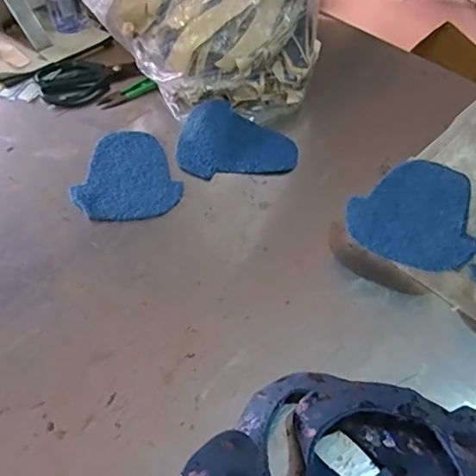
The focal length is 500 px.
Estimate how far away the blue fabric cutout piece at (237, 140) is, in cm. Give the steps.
Endpoints: (175, 148), (297, 148)
Real size ≈ 15.7 cm
Size in pixels = 297 - 175 = 122 px
Distance from the camera = focal length · real size / size in pixels = 500 · 15.7 / 122 = 64.3 cm
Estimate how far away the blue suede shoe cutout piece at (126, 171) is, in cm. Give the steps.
Endpoints: (69, 190), (183, 190)
Real size ≈ 14.0 cm
Size in pixels = 183 - 69 = 114 px
Distance from the camera = focal length · real size / size in pixels = 500 · 14.0 / 114 = 61.4 cm
